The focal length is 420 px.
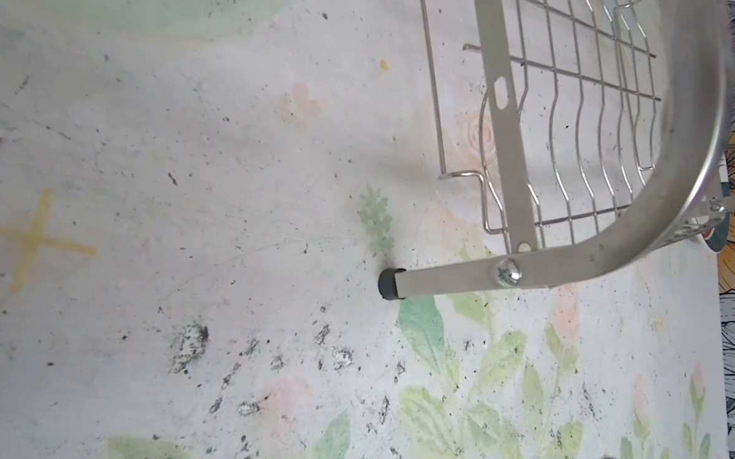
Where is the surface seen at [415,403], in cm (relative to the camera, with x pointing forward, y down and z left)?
(22.3, 8.9, -2.7)

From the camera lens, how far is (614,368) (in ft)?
1.204

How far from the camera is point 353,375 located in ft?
0.663

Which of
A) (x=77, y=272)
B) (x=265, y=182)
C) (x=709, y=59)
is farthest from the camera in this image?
(x=265, y=182)

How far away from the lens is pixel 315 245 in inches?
7.85

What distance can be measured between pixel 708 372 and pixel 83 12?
2.345 ft

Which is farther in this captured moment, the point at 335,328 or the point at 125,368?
the point at 335,328

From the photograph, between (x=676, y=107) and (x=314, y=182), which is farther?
(x=314, y=182)

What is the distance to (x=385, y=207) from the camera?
227 millimetres

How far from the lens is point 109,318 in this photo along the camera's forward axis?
0.148 m

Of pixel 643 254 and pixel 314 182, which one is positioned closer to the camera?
pixel 643 254

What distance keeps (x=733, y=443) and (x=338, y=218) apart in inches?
30.65

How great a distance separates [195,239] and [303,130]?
0.070 m

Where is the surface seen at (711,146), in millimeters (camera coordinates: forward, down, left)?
(103, -20, -89)

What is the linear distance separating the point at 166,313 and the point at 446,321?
0.150 meters

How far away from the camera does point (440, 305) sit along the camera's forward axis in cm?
24.4

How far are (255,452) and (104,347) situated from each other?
0.226 ft

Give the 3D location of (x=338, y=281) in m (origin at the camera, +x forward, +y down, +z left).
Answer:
(0.204, 0.024, 0.013)

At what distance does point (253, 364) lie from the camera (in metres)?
0.175

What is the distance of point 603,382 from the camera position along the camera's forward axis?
35.2 cm

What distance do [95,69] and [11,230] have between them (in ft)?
0.192

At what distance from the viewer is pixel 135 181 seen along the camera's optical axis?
0.159 m

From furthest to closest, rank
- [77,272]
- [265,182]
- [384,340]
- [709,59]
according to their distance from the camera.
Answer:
1. [384,340]
2. [265,182]
3. [77,272]
4. [709,59]
